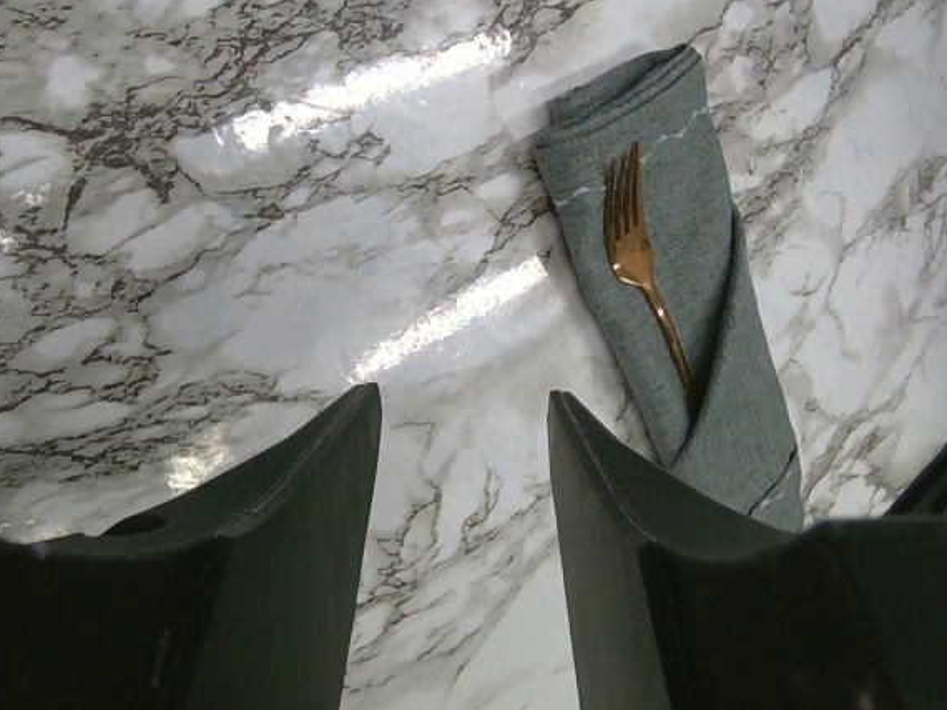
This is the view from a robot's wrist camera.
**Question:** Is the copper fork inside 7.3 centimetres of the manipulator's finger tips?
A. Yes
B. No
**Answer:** B

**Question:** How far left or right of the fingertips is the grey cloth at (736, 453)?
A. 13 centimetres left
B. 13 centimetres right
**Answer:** B

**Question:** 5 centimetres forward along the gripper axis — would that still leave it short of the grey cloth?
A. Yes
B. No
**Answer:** A

